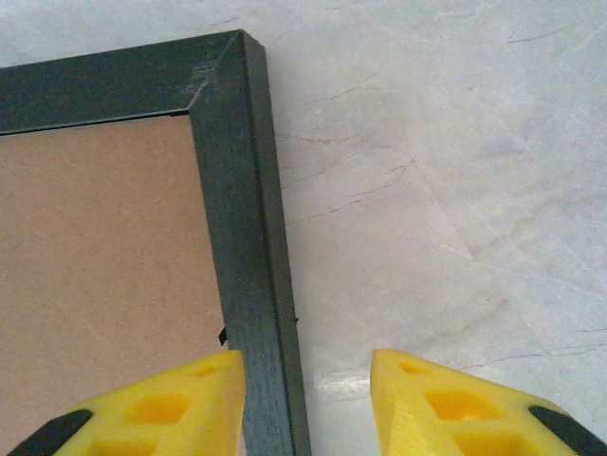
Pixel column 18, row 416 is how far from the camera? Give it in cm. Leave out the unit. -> 18
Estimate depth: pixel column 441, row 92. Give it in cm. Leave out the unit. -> 12
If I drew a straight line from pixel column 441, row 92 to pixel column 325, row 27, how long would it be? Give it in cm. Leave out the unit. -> 4
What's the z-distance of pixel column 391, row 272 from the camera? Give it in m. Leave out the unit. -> 0.13
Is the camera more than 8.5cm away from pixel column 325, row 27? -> Yes
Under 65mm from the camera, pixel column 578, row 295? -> No
